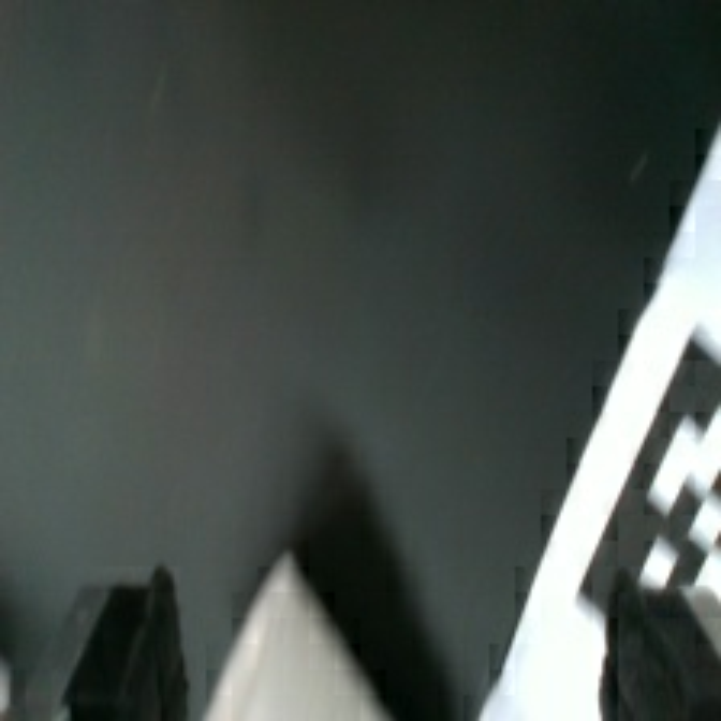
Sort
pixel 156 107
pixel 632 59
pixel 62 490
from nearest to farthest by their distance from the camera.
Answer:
pixel 632 59
pixel 156 107
pixel 62 490

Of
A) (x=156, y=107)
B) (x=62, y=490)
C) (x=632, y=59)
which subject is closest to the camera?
(x=632, y=59)

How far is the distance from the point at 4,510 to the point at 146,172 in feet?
0.287

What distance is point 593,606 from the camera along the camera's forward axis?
0.470 ft

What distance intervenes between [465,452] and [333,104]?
64 millimetres

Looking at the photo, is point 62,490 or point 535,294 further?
point 62,490

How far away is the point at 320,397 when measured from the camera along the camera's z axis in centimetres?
14.7

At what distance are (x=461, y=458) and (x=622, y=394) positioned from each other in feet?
0.139

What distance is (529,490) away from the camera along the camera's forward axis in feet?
0.463

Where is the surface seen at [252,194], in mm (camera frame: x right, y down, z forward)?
(-31, -25, 141)

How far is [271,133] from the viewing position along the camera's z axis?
0.138 metres

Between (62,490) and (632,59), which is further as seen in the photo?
(62,490)

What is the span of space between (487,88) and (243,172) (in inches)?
2.61

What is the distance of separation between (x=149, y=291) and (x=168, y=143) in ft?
0.084

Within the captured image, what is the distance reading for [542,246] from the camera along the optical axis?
5.16 inches

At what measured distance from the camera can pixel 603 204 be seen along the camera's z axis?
0.127 meters

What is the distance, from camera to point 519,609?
0.483 ft

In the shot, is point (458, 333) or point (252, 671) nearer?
point (458, 333)

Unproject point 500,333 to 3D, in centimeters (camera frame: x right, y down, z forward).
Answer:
(3.6, -0.3, 13.6)

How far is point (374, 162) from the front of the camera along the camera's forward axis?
0.134m

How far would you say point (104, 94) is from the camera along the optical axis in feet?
0.472

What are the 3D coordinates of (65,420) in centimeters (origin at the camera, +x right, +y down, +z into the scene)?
(-9.5, 1.2, 16.2)

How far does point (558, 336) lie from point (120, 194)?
0.124m
